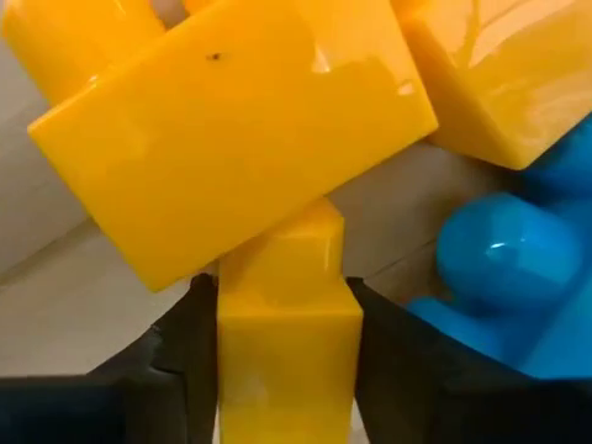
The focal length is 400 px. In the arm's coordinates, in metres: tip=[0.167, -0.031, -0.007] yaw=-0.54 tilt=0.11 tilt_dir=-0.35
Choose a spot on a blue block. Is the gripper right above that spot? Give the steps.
Blue block: pixel (517, 271)
Going straight down, the gripper lands at: (284, 295)
Gap right in the picture: about 0.050 m
Gap up in the picture: about 0.015 m
Picture right, in the arm's axes = (cos(yaw), sin(yaw)) = (cos(-0.54), sin(-0.54)) = (0.858, -0.514)
Picture up, in the arm's axes = (-sin(yaw), cos(yaw)) = (0.514, 0.858)
Move = gap right * picture right + gap up * picture up = 0.050 * (0.858, -0.514) + 0.015 * (0.514, 0.858) = (0.051, -0.013) m
New position = tip + move = (0.167, -0.031) + (0.051, -0.013) = (0.218, -0.044) m
Distance to move = sqrt(0.051^2 + (-0.013)^2) = 0.053 m
Lined up (within 0.02 m)? 0.053 >= 0.02, so no
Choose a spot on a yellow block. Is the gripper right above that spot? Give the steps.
Yellow block: pixel (233, 136)
Going straight down, the gripper lands at: (284, 295)
Gap right in the picture: about -0.015 m
Gap up in the picture: about 0.046 m
Picture right, in the arm's axes = (cos(yaw), sin(yaw)) = (cos(-0.54), sin(-0.54)) = (0.858, -0.514)
Picture up, in the arm's axes = (-sin(yaw), cos(yaw)) = (0.514, 0.858)
Move = gap right * picture right + gap up * picture up = -0.015 * (0.858, -0.514) + 0.046 * (0.514, 0.858) = (0.011, 0.047) m
New position = tip + move = (0.167, -0.031) + (0.011, 0.047) = (0.178, 0.016) m
Distance to move = sqrt(0.011^2 + 0.047^2) = 0.048 m
Lined up (within 0.02 m)? 0.048 >= 0.02, so no
